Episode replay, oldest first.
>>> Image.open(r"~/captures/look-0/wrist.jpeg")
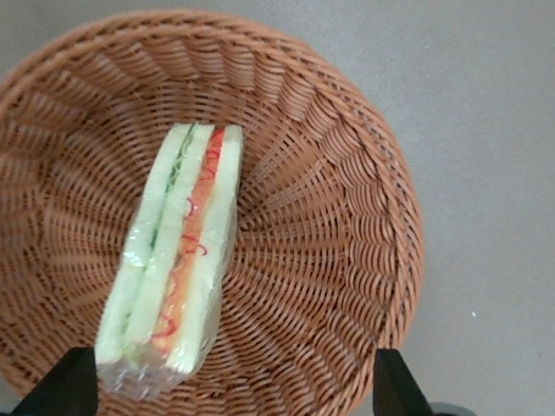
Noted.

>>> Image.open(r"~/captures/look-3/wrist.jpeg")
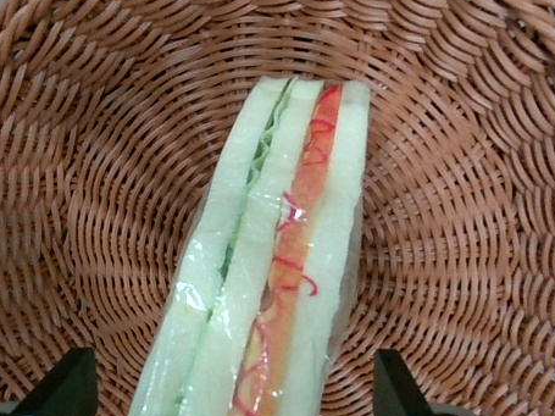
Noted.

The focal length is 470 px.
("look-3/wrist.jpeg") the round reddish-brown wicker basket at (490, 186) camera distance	20.3 centimetres
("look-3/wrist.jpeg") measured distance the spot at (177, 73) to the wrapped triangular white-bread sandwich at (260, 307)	12.4 centimetres
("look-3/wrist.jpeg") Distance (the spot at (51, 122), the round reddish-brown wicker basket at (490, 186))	19.7 centimetres
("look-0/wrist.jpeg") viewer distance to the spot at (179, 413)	33.6 centimetres
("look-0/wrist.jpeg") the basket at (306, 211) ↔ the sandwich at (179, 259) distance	10.7 centimetres
